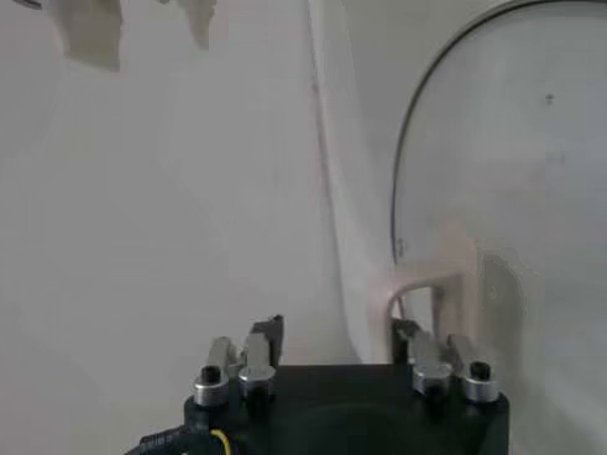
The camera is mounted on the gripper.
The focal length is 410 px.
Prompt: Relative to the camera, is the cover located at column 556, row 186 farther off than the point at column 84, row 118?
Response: no

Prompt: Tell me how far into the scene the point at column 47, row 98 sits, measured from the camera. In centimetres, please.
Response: Depth: 49.3 cm.

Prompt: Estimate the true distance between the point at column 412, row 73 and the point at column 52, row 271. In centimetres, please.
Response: About 52.2 cm apart.

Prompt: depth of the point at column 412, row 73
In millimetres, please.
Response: 256 mm.

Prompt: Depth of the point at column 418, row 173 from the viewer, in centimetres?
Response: Roughly 27.3 cm.

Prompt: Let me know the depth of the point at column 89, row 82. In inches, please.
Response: 19.5 in, roughly.

